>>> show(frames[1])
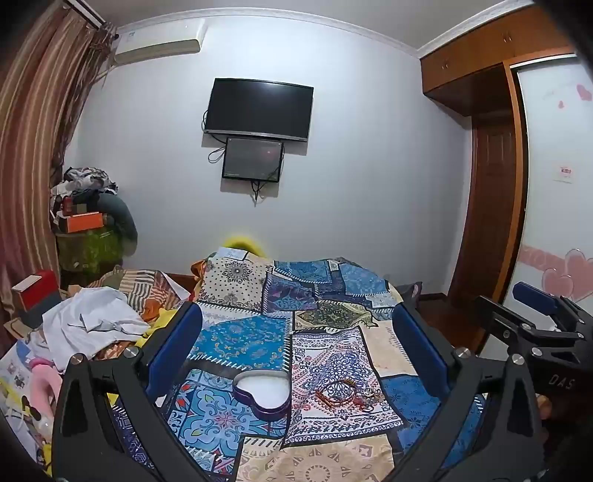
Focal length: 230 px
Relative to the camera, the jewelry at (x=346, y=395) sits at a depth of 0.30m.
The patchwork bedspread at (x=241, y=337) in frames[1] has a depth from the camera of 0.47m.
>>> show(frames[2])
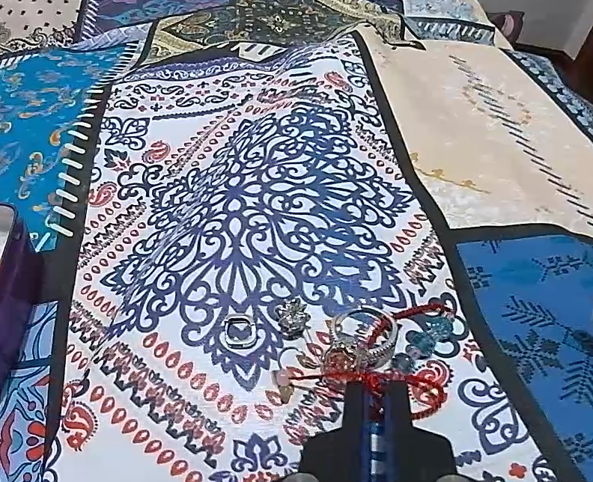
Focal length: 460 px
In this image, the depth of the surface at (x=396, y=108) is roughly 0.23m.
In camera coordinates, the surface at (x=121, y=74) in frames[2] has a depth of 0.30m.
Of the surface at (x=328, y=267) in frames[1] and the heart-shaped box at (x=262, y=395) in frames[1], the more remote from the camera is the surface at (x=328, y=267) in frames[1].
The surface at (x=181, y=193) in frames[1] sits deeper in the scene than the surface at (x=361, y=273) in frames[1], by 0.50m.
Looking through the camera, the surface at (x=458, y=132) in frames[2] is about 0.24m away.
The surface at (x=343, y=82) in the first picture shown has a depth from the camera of 1.48m.
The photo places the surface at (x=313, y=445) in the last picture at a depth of 0.09m.
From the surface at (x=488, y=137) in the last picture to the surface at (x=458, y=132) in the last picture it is 0.03m.
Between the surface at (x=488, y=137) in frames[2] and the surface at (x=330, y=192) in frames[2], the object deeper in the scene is the surface at (x=488, y=137) in frames[2].
